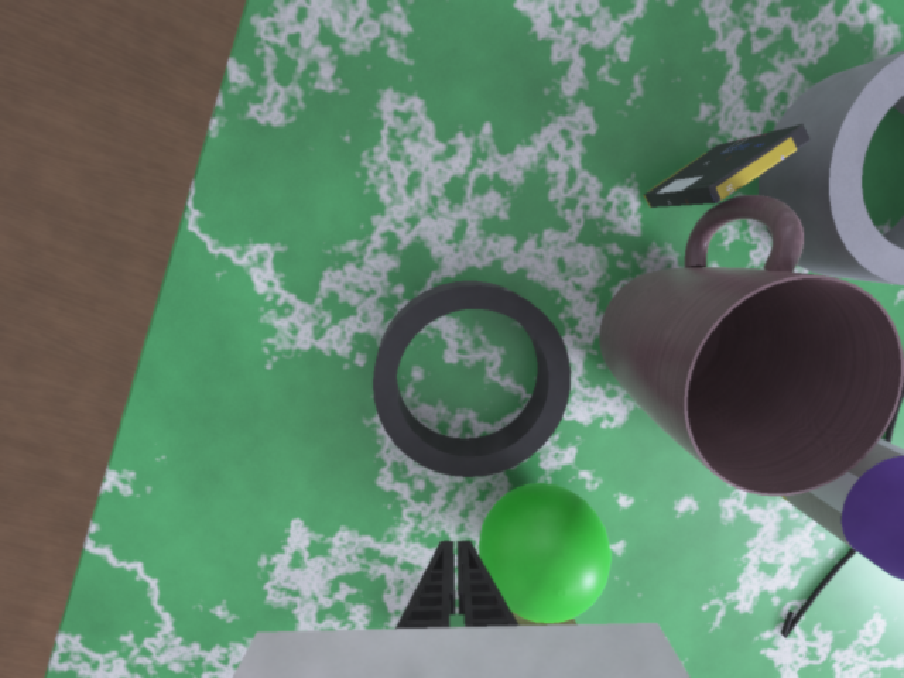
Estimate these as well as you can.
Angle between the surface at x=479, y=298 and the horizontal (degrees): 0 degrees
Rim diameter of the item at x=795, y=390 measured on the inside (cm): 8 cm
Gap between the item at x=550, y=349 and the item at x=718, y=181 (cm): 8 cm
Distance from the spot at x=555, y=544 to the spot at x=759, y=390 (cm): 12 cm
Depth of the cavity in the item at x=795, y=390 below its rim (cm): 10 cm
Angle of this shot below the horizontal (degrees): 77 degrees
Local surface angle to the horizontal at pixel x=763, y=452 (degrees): 88 degrees
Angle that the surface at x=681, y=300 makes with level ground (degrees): 88 degrees
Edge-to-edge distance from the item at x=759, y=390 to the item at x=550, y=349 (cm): 2 cm
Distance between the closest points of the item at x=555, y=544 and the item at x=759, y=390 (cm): 6 cm
